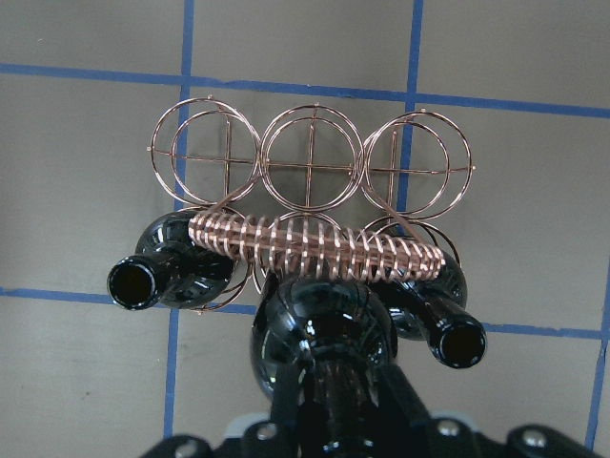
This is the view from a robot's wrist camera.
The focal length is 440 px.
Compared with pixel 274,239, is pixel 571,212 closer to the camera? No.
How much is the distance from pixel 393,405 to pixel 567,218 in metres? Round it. 0.43
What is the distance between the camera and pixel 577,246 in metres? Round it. 0.48
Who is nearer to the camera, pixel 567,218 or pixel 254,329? pixel 254,329
